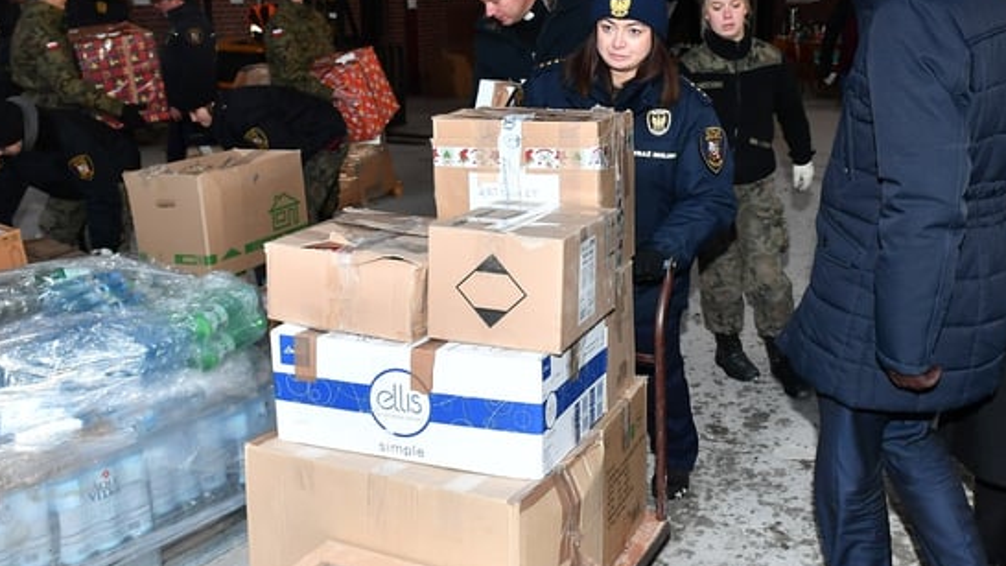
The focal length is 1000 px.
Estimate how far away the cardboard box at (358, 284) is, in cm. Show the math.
Endpoints: (266, 275), (427, 275)
Physical size ≈ 32.1 cm
Apparent size = 427 − 266 = 161 px
Distance = focal length × physical size / apparent size = 1000 × 32.1 / 161 = 199.4 cm
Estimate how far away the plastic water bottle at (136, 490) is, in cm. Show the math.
Endpoints: (126, 454), (137, 538)
Physical size ≈ 21.3 cm
Apparent size = √((137 − 126)² + (538 − 454)²) = 85 px
Distance = focal length × physical size / apparent size = 1000 × 21.3 / 85 = 250.6 cm
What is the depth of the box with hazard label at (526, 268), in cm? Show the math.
Endpoints: (427, 272), (629, 272)
Physical size ≈ 38.1 cm
Apparent size = 629 − 427 = 202 px
Distance = focal length × physical size / apparent size = 1000 × 38.1 / 202 = 188.6 cm
